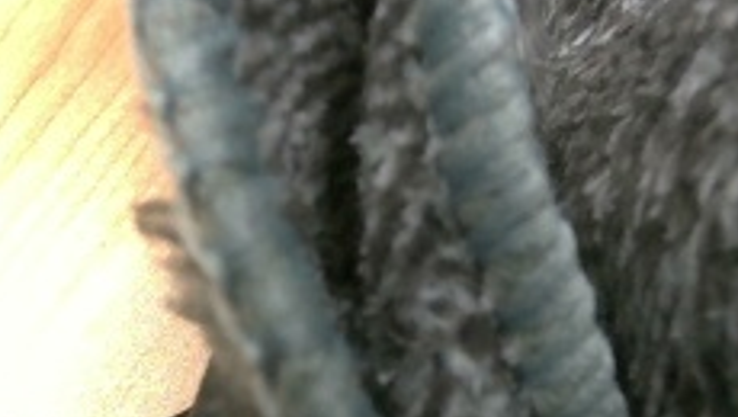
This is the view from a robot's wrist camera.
depth at the spot at pixel (473, 229): 63mm.
lens-to-spot at pixel (575, 328) distance: 63mm.
camera depth of the spot at pixel (707, 351): 59mm.
the spot at pixel (412, 348) camera range: 61mm.
depth of the spot at pixel (479, 49): 64mm.
the spot at pixel (486, 184) distance from viewpoint: 63mm.
the spot at pixel (68, 65) depth from viewpoint: 131mm.
